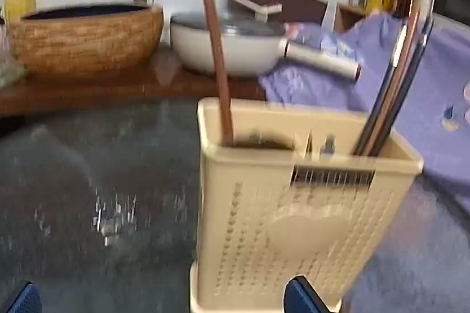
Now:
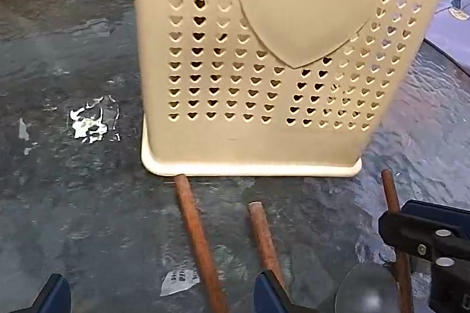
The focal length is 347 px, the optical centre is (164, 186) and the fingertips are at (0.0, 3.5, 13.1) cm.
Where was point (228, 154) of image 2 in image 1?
[250, 306]
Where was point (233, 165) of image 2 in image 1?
out of view
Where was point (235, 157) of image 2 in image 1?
[255, 307]
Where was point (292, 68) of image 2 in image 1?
[295, 260]
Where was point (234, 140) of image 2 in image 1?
[255, 298]
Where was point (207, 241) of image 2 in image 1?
out of view
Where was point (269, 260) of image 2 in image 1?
out of view
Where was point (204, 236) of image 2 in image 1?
out of view
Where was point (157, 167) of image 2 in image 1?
out of view
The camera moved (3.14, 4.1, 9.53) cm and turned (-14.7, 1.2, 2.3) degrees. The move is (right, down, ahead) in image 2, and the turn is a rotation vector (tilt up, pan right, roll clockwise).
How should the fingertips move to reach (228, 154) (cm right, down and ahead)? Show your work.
In image 1: (250, 306)
Lens distortion: too large to triangulate
Estimated depth ≈ 18.1 cm
Right of the camera = (x - centre x) × depth / focal length = (228 - 164) × 18.1 / 347 = 3.3 cm
Down from the camera = (y - centre y) × depth / focal length = (154 - 186) × 18.1 / 347 = -1.7 cm
Offset = (right, down, depth) - fingertips = (3.3, -1.7, 18.1) - (0.0, 3.5, 13.1) = (3.3, -5.2, 5.0) cm
Is that point where the fingertips would close? no
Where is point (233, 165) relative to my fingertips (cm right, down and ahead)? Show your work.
In image 1: out of view, so can't triangulate
Estimated depth ≈ 18.7 cm
Right of the camera = (x - centre x) × depth / focal length = (233 - 164) × 18.7 / 347 = 3.7 cm
Down from the camera = (y - centre y) × depth / focal length = (165 - 186) × 18.7 / 347 = -1.1 cm
Offset = (right, down, depth) - fingertips = (3.7, -1.1, 18.7) - (0.0, 3.5, 13.1) = (3.7, -4.6, 5.6) cm
Is that point where the fingertips would close? no
